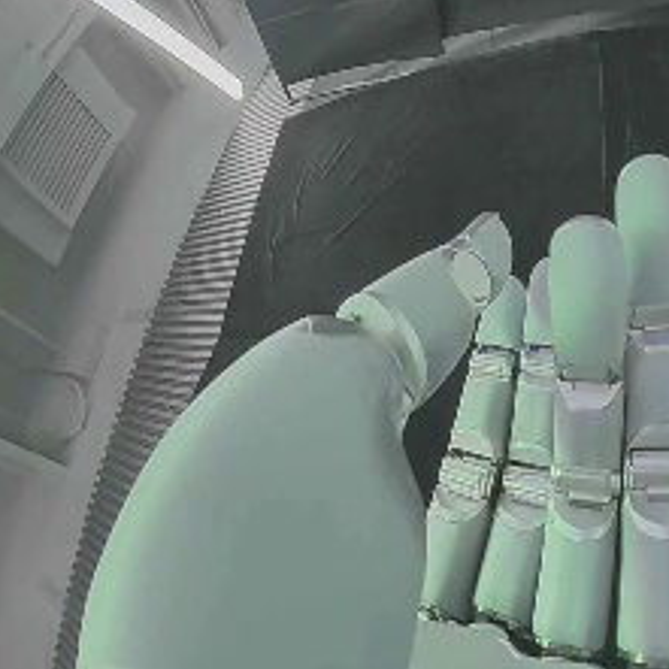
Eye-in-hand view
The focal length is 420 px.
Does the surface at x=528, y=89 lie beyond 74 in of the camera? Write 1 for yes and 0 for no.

0

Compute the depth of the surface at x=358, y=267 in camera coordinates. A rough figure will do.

roughly 103 cm

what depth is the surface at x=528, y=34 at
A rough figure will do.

roughly 102 cm

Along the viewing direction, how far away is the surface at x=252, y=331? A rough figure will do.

roughly 116 cm

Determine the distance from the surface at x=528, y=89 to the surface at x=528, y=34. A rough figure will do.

roughly 21 cm

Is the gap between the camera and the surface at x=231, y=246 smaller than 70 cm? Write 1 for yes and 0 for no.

0

